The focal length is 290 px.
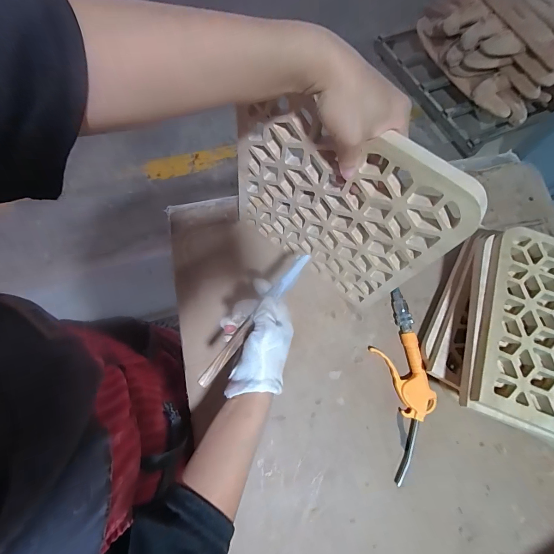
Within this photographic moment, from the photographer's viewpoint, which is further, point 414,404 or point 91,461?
point 414,404

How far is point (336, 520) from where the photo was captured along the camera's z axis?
1.371 feet

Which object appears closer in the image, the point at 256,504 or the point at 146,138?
the point at 256,504

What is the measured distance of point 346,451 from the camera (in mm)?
446

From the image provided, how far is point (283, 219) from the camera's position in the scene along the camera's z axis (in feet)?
1.526

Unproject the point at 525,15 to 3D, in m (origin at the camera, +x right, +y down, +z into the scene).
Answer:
(1.352, -1.420, 1.561)

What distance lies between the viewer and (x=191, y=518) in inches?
9.89

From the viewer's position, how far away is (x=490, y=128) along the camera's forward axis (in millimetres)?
2045

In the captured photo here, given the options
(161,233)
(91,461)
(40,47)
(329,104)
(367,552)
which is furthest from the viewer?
(161,233)

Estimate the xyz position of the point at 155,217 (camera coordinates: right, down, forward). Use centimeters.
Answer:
(-74.5, -36.3, 175.9)

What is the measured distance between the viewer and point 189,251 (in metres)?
0.539

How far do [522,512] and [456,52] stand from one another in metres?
2.456

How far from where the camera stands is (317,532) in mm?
413

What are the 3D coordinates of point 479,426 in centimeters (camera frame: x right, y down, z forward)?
(32.9, 24.3, 46.6)

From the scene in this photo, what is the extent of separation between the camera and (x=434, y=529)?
0.426 meters

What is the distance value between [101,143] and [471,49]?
2.377m

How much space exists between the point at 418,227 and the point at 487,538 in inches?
18.95

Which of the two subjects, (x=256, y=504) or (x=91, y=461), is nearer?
(x=91, y=461)

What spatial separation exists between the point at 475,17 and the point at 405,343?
98.19 inches

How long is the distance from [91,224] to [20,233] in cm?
34.9

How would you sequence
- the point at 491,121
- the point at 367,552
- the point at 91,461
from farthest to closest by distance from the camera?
the point at 491,121 → the point at 367,552 → the point at 91,461

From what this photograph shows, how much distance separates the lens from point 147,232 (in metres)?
1.734

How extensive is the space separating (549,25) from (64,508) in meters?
2.565
